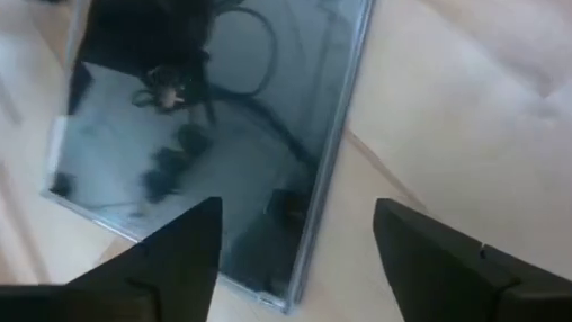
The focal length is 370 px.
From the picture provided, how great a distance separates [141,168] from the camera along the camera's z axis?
161mm

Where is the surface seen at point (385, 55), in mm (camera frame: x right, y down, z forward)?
(32, -35, 121)

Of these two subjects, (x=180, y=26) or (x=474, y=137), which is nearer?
(x=474, y=137)

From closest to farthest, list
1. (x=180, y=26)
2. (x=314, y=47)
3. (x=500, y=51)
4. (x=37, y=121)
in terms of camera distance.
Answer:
(x=500, y=51)
(x=314, y=47)
(x=180, y=26)
(x=37, y=121)

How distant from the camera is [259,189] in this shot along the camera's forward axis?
13.7cm

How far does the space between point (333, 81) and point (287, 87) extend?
0.017 metres

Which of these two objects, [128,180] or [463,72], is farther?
[128,180]

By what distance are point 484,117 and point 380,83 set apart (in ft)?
0.106

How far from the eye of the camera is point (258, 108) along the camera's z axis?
13.8 cm

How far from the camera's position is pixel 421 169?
4.55 inches

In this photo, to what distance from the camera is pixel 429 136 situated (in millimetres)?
115

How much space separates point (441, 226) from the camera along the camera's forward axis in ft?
0.285

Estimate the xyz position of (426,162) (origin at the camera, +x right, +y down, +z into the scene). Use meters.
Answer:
(0.043, 0.000, 0.115)

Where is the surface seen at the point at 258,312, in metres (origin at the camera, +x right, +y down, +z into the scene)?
(-0.010, 0.056, 0.137)

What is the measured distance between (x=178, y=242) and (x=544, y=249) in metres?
0.096

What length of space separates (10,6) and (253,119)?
7.56 inches

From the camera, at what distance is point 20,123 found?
203 millimetres

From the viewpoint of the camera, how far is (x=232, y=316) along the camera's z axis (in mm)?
142

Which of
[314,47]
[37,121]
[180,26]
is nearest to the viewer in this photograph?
[314,47]

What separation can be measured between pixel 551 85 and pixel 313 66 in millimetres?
69

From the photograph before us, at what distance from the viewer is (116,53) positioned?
17.0 cm

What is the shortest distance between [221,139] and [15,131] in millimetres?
147
